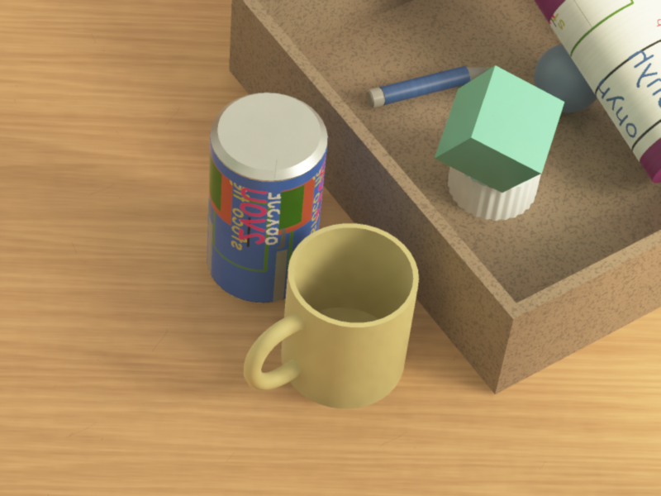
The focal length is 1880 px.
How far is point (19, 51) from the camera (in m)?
1.247
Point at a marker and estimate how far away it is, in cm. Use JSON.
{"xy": [422, 85], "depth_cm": 123.4}
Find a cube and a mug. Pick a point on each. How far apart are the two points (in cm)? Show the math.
Cube: at (499, 130), depth: about 110.7 cm
Mug: at (348, 292), depth: about 111.7 cm
Offset in the image plane: about 13.1 cm
Depth offset = 111.7 - 110.7 = 1.0 cm
Straight-line distance = sqrt(offset in the image plane^2 + depth offset^2) = sqrt(13.1^2 + 1.0^2) = 13.1 cm
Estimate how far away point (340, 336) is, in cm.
103.3
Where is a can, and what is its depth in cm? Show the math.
Location: (263, 192)
Edge pixels: (208, 196), (320, 199)
Apparent size = sqrt((320 - 208)^2 + (199 - 196)^2) = 112 px
True size: about 6.4 cm
Depth = focal length * true size / apparent size = 1880 * 6.4 / 112 = 107.4 cm
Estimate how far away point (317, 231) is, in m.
1.066
